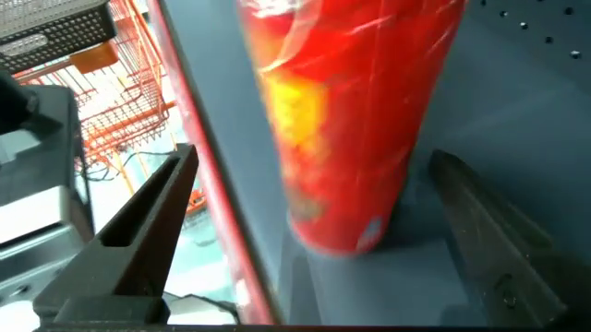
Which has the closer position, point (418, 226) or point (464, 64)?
point (418, 226)

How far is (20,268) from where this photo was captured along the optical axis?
30.9 centimetres

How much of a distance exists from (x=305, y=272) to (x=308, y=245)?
0.71 inches

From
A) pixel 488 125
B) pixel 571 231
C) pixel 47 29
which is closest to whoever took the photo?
pixel 571 231

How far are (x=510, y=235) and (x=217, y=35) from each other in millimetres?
367

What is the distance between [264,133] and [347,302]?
0.15 meters

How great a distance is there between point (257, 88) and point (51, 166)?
0.912ft

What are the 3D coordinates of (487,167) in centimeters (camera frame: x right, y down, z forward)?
(14.6, 0.2, 23.0)

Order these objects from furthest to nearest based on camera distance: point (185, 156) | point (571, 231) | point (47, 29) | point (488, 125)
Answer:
point (47, 29), point (488, 125), point (571, 231), point (185, 156)

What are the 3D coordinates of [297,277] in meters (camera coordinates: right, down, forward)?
(0.002, 0.071, 0.194)

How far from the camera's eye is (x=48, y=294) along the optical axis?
6.3 cm

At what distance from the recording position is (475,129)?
249mm

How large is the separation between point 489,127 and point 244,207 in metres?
0.21

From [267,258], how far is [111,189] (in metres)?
1.35

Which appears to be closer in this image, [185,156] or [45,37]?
[185,156]

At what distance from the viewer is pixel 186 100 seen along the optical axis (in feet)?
1.00

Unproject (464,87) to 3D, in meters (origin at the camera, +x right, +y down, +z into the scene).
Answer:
(0.155, -0.072, 0.278)

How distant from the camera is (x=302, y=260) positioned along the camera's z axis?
200mm

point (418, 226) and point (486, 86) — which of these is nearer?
point (418, 226)

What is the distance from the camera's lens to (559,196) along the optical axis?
21.2 centimetres

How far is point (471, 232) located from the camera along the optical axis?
3.71 inches

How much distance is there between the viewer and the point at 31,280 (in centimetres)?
31.0

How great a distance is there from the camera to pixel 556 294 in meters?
0.06
